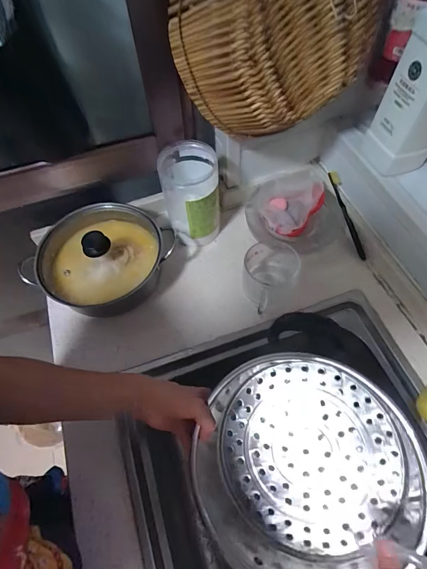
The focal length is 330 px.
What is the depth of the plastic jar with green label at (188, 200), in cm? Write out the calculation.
Edges: (185, 140), (193, 246)
Real span: about 19.3 cm
Span in pixels = sqrt((193 - 185)^2 + (246 - 140)^2) = 106 px
Depth = focal length * real span / span in pixels = 330 * 19.3 / 106 = 60.1 cm
